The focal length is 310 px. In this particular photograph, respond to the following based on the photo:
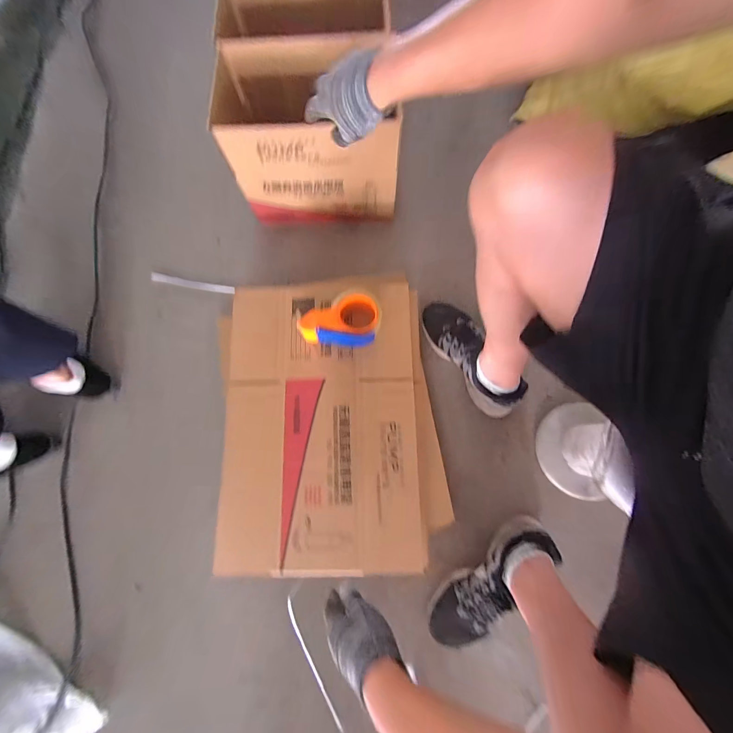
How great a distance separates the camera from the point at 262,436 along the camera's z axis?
1.953 feet

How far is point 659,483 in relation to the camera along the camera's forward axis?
1.185ft

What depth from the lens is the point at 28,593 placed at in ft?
2.15

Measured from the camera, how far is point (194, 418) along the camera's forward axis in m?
0.80

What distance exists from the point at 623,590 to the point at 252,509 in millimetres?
522

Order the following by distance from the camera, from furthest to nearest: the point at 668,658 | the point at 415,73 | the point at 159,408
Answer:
the point at 159,408 → the point at 415,73 → the point at 668,658

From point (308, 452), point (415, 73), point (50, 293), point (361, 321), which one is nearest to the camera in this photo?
point (415, 73)

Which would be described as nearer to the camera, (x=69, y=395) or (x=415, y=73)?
(x=415, y=73)

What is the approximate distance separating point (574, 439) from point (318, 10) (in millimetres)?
1132

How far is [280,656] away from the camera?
0.64m

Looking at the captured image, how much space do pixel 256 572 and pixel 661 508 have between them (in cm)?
59.9

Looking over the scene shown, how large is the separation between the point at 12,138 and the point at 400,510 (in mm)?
1562

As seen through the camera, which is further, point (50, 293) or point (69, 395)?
point (50, 293)

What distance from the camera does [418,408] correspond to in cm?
65.7

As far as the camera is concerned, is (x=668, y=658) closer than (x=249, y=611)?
Yes

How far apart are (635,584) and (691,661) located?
0.204ft

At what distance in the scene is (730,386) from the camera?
0.24m

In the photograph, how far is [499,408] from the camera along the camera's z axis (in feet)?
2.22

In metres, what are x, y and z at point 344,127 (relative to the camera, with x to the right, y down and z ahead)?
(-0.031, -0.335, 0.430)

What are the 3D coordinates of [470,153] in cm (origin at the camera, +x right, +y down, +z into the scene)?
(27.0, -55.4, 79.9)

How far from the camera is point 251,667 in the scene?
631mm

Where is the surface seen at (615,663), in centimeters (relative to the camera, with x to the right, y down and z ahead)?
(24.0, 28.6, 29.7)

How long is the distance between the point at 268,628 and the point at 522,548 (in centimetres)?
56.0
